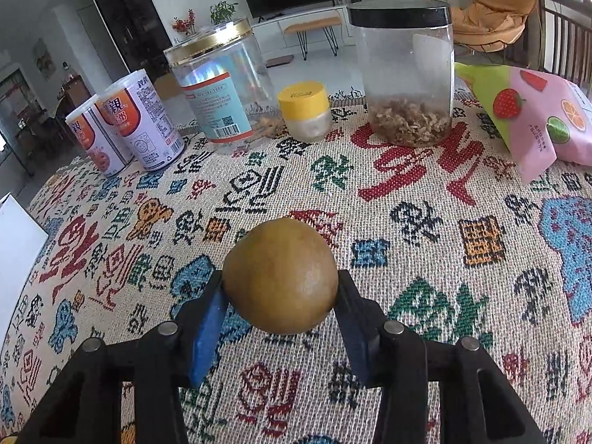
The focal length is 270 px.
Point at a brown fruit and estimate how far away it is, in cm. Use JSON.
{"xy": [280, 273], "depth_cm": 9.2}
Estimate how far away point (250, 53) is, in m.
0.201
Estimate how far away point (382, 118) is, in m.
0.199
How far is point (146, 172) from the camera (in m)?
0.302
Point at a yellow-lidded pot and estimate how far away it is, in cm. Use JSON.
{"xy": [305, 104], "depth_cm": 20.9}
